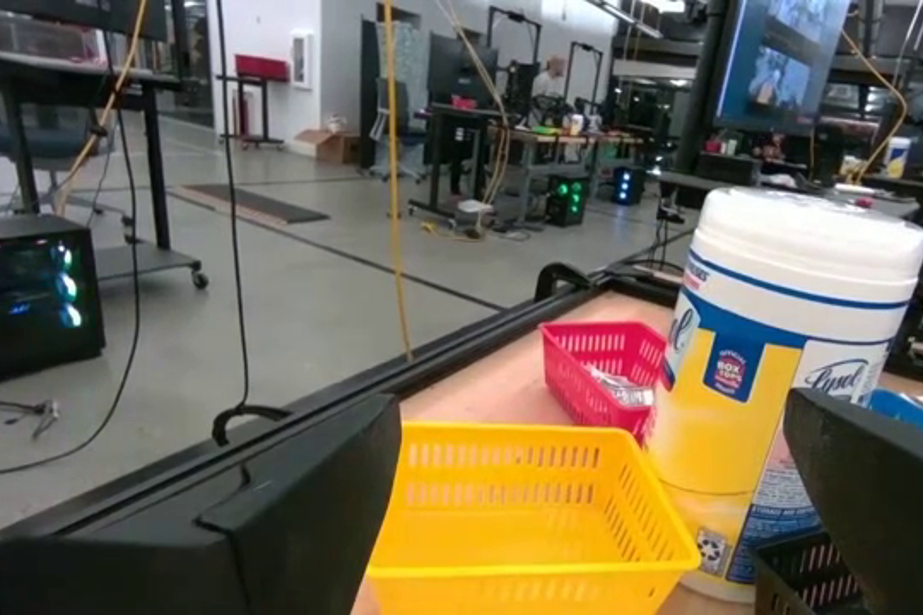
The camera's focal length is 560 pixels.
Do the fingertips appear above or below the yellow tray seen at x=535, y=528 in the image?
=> Above.
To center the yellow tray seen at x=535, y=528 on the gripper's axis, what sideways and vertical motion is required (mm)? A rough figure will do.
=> Left by 12 millimetres, down by 180 millimetres.
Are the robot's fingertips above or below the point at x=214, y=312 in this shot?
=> Below.
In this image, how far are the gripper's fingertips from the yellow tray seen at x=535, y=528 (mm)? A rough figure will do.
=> Approximately 250 millimetres.
